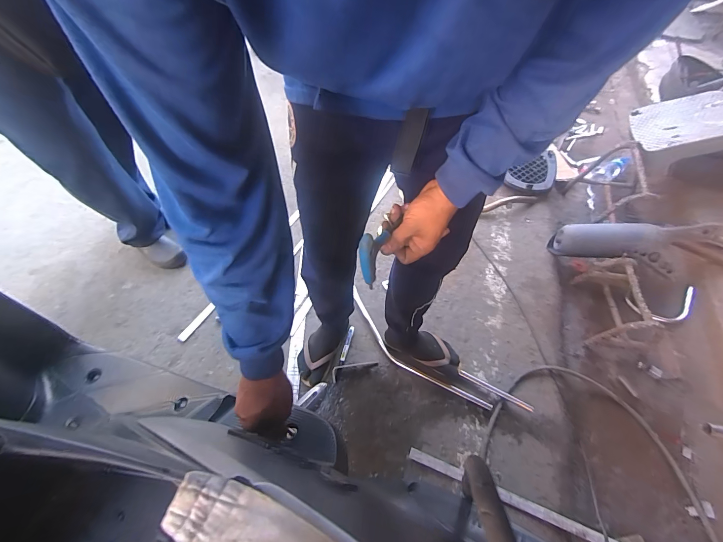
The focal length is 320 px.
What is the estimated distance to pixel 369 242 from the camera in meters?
0.387

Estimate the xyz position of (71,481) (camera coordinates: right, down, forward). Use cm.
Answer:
(-28.9, 21.0, 31.7)

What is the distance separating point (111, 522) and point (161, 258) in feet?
3.150

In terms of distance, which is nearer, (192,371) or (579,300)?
(192,371)

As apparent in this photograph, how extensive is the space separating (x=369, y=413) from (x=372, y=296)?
38.8 centimetres

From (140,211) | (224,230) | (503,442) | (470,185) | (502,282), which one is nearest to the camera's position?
(224,230)

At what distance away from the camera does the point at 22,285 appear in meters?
1.013

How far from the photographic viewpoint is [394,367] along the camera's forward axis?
97.2 centimetres

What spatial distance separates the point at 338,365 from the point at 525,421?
539 millimetres

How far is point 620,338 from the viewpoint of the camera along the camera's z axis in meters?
1.052

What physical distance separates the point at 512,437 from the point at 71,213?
1.762m

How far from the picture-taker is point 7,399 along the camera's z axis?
1.843ft

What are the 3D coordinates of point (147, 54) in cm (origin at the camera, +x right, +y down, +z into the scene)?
(-13.3, -13.5, 19.9)

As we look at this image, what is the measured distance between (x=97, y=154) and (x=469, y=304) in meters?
1.193

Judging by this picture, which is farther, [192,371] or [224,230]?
[192,371]

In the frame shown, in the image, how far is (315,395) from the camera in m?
0.621

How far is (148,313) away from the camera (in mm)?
1023

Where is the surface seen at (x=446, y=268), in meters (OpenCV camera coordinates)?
(0.188, -0.005, 0.703)

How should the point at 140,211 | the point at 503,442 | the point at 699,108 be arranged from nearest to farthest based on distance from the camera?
the point at 503,442 → the point at 140,211 → the point at 699,108

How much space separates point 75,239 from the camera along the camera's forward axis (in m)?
1.201

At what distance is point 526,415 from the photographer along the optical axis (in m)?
0.880

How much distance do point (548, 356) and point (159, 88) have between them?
45.08 inches

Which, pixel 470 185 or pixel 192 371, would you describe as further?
pixel 192 371
